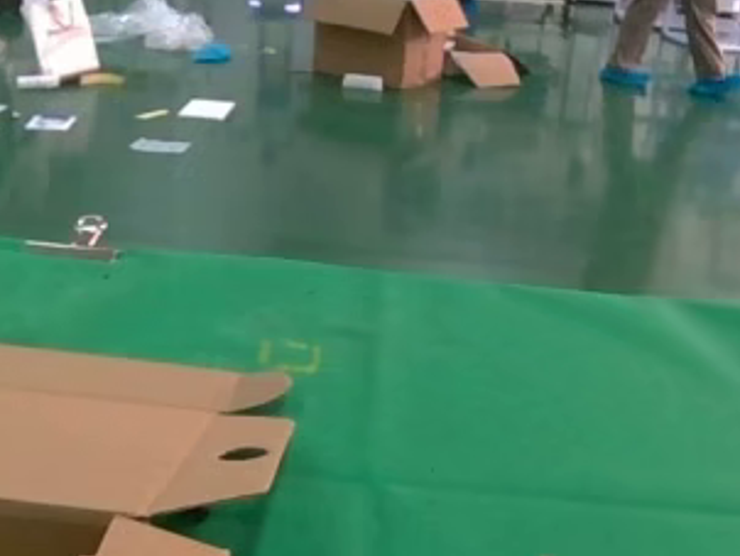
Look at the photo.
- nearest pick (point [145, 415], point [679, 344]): point [145, 415]
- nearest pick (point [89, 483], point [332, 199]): point [89, 483]
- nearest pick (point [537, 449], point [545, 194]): point [537, 449]
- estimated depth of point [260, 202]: 296.3 cm
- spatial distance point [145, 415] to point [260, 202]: 245.6 cm
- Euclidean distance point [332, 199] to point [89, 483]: 263.8 cm
